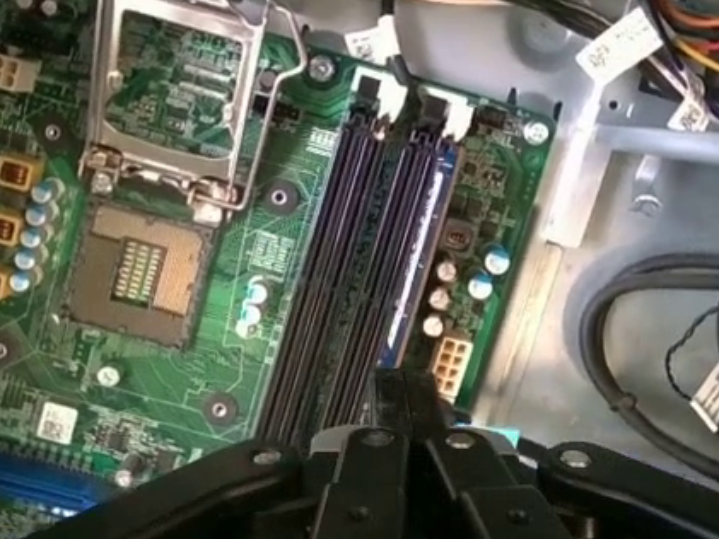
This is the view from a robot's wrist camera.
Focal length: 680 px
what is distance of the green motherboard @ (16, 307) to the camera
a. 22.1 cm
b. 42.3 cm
a.

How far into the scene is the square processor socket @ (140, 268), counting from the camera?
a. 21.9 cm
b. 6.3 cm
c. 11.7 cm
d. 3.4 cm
a.

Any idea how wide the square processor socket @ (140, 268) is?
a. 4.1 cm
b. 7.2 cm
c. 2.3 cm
a.

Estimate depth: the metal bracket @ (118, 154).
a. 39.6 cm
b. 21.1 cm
b.

